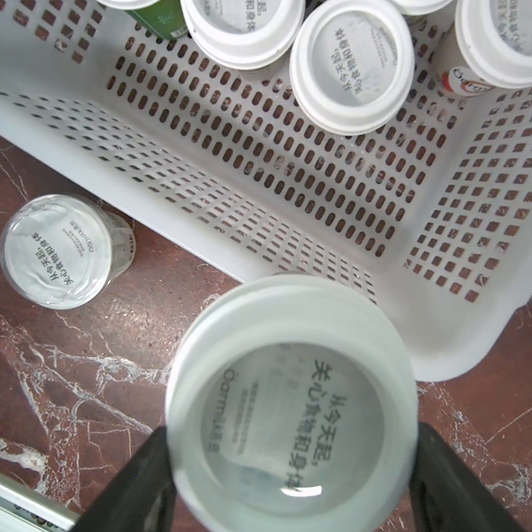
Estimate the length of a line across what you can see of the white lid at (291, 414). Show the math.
Physical size ≈ 6.3 cm
Edge pixels: (165, 414), (417, 414)
Apparent size = 417 - 165 = 252 px
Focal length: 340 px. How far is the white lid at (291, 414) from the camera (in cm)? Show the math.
Depth = focal length · physical size / apparent size = 340 · 6.3 / 252 = 8.5 cm
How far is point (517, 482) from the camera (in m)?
0.30
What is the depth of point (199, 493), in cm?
8.6
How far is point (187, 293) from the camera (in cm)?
28.7
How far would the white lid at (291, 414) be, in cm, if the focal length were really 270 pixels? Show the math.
Depth = focal length · physical size / apparent size = 270 · 6.3 / 252 = 6.8 cm
